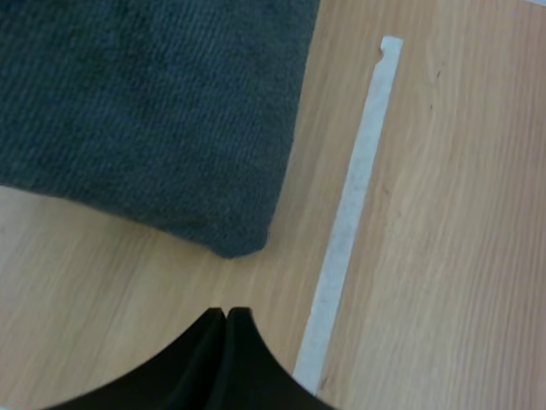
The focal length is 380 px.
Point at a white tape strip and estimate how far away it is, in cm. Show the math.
Location: (324, 307)
Opposite edges: (337, 210), (360, 216)
Apparent span = sqrt((360 - 337)^2 + (216 - 210)^2) = 24 px
Actual span ≈ 1.2 cm
Depth = focal length * actual span / apparent span = 380 * 1.2 / 24 = 19.0 cm
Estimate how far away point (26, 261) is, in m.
0.17
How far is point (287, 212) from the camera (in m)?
0.19
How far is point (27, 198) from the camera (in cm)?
18.2
